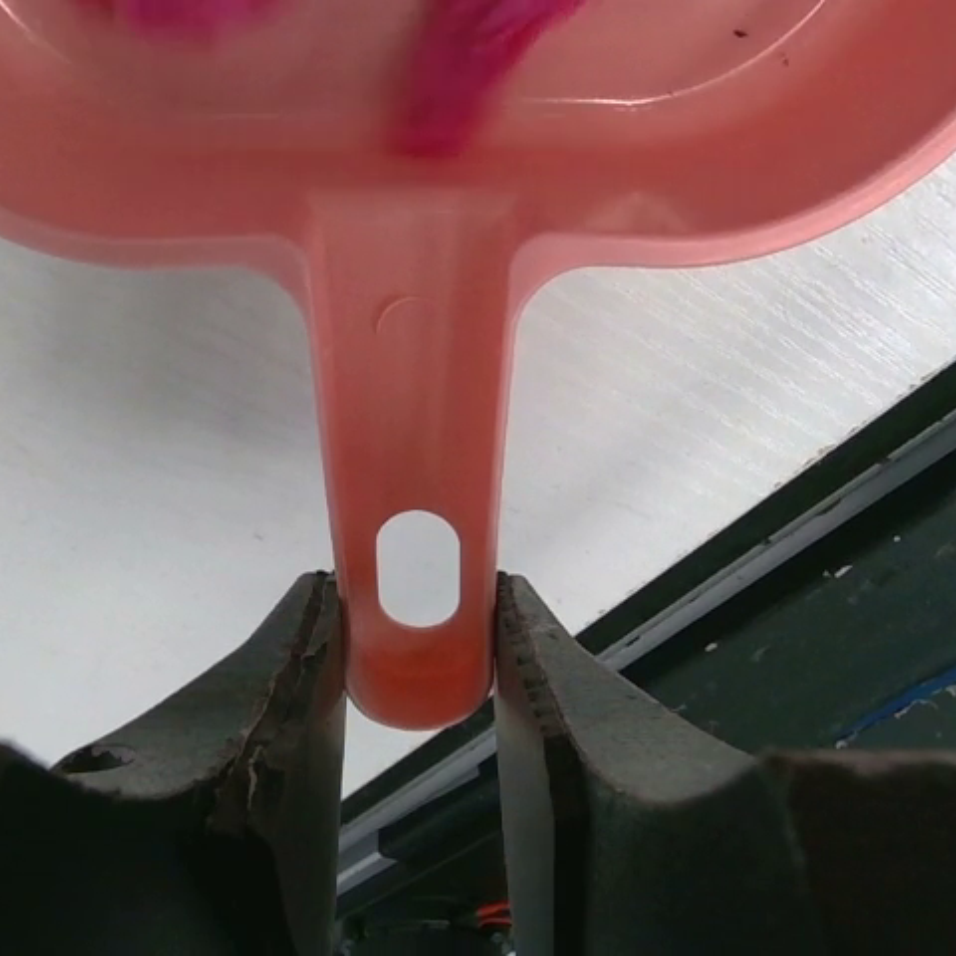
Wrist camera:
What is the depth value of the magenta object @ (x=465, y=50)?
Approximately 11.5 cm.

